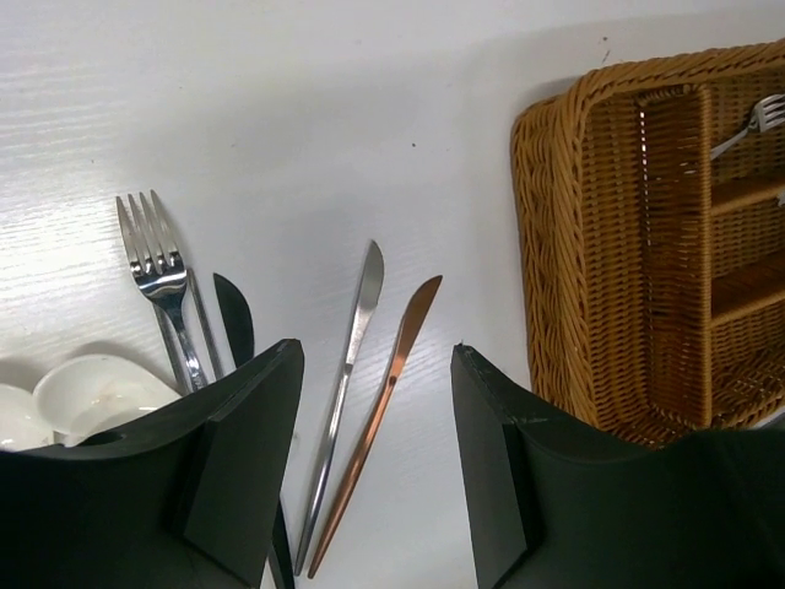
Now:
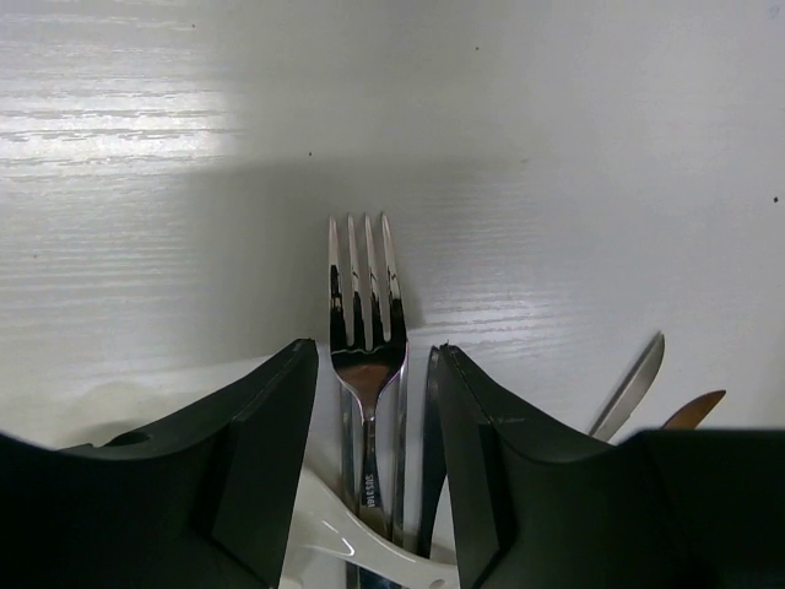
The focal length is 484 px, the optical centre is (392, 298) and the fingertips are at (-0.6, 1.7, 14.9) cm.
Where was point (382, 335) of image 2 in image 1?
[168, 265]
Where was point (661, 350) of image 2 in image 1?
[379, 256]
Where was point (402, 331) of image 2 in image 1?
[181, 260]
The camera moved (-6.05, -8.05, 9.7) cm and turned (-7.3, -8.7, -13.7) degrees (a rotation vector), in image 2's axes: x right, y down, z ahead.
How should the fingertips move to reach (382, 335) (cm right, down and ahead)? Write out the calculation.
In image 1: (168, 265)
Lens distortion: small
Corrected for the turn = (168, 265) rotated by (7.3, 8.7, 13.7) degrees = (268, 164)
Parallax in y = 164 − 335 = -171 px
Pixels from centre = 164 − 298 = -134 px
Depth = (focal length × move down − pixels from centre × move ahead) ÷ parallax = (484 × (-8.05) − (-134) × 9.7) ÷ (-171) = (-3896.2 − (-1299.8)) ÷ (-171) = -2596.4 ÷ (-171) = 15.2 cm
Right of the camera = (x − centre x) × depth ÷ focal length = (382 − 392) × 15.2 ÷ 484 = -0.3 cm
Down from the camera = (y − centre y) × depth ÷ focal length = (335 − 298) × 15.2 ÷ 484 = 1.2 cm
From the fingertips = (right, down, depth) − fingertips = (-0.3, 1.2, 15.2) − (-0.6, 1.7, 14.9) = (0.3, -0.5, 0.3) cm
Between the fingers? maybe
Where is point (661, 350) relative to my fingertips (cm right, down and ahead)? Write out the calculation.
In image 1: (379, 256)
Lens distortion: small
Corrected for the turn = (379, 256) rotated by (7.3, 8.7, 13.7) degrees = (471, 200)
Parallax in x = 471 − 661 = -190 px
Pixels from centre = 471 − 392 = 79 px
Depth = (focal length × move right − pixels from centre × move ahead) ÷ parallax = (484 × (-6.05) − 79 × 9.7) ÷ (-190) = (-2928.2 − 766.3) ÷ (-190) = -3694.5 ÷ (-190) = 19.4 cm
Right of the camera ≈ 10.9 cm
Down from the camera ≈ 2.1 cm
From the fingertips = (right, down, depth) − fingertips = (10.9, 2.1, 19.4) − (-0.6, 1.7, 14.9) = (11.5, 0.4, 4.5) cm
Between the fingers? no
